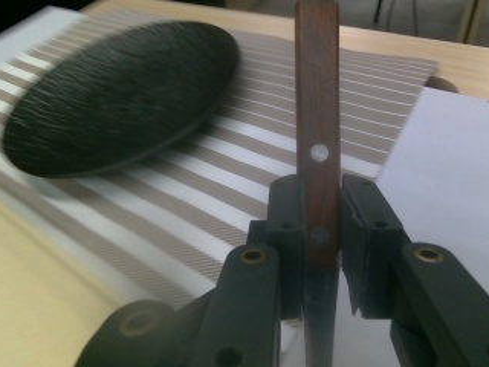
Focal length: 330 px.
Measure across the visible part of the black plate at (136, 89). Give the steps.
Actual span ≈ 19.8 cm
Edge pixels: (5, 153), (236, 45)
Span in pixels = √((236 - 5)² + (153 - 45)²) = 255 px
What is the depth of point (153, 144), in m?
0.231
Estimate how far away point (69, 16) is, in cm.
45.5
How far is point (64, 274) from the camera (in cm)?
19.4
